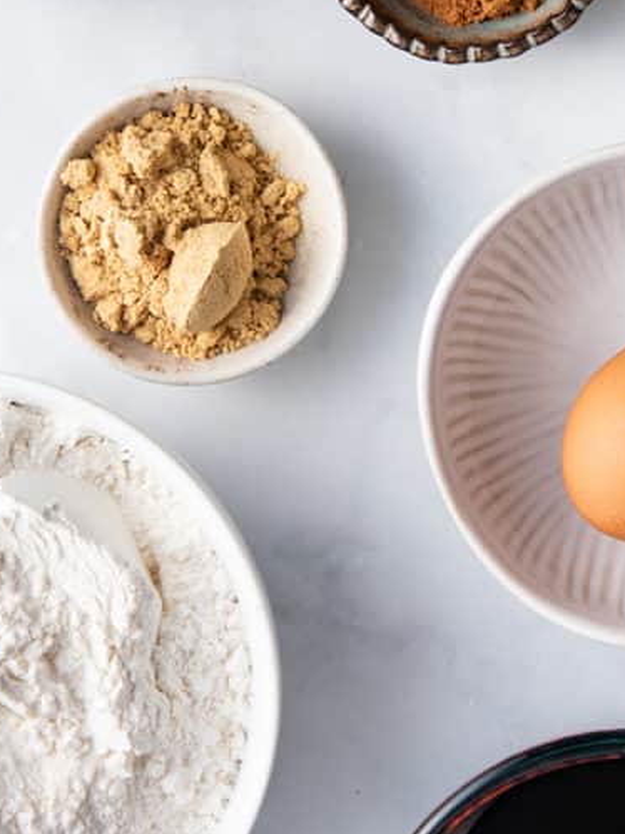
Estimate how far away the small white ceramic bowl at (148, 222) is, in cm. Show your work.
Edge pixels: (39, 234), (348, 234)
Real size ≈ 6.9 cm
Size in the image = 348 - 39 = 309 px
Focal length ≈ 2670 px
Distance = focal length × real size / size in the image = 2670 × 6.9 / 309 = 59.6 cm
